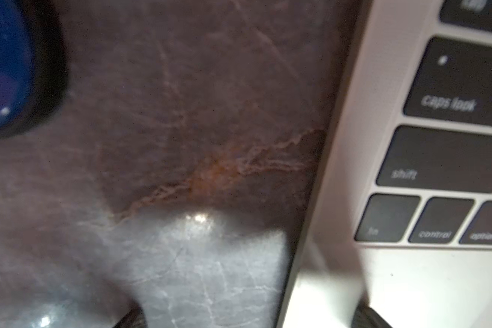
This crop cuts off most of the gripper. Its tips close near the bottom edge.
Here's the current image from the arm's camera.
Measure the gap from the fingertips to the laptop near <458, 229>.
The gap is 3in.
